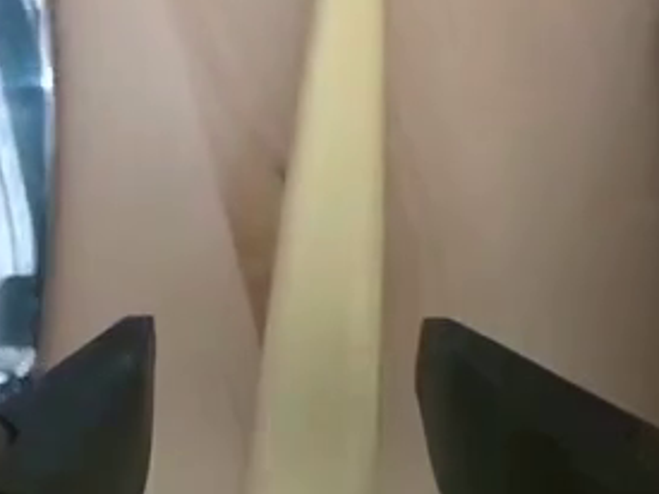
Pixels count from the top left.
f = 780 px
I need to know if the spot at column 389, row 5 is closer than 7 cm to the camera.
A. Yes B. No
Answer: B
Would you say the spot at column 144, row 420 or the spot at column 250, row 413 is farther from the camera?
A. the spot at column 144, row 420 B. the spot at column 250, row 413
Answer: B
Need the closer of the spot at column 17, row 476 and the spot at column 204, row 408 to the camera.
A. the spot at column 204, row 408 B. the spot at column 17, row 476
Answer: B
